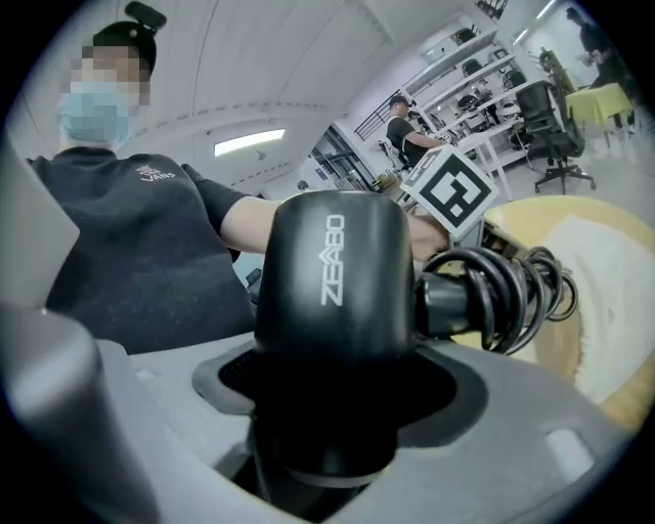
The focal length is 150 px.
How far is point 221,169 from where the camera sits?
245.3cm

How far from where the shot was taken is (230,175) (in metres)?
2.86

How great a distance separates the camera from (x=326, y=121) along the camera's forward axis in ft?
10.20

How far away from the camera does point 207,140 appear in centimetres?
162.6

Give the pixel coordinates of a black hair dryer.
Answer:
(334,308)

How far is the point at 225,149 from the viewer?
1630 mm
